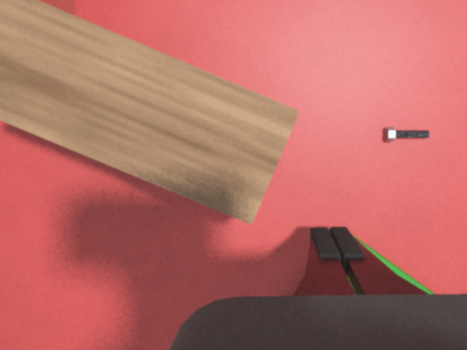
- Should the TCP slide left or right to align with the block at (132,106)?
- Left
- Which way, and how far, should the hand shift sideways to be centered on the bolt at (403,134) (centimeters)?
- Right by 3.7 cm
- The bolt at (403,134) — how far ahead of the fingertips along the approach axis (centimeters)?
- Approx. 1.8 cm
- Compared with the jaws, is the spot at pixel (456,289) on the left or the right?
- Right
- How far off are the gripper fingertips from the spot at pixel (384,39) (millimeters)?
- Approx. 95 mm
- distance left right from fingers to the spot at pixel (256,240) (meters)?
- Left by 0.032 m
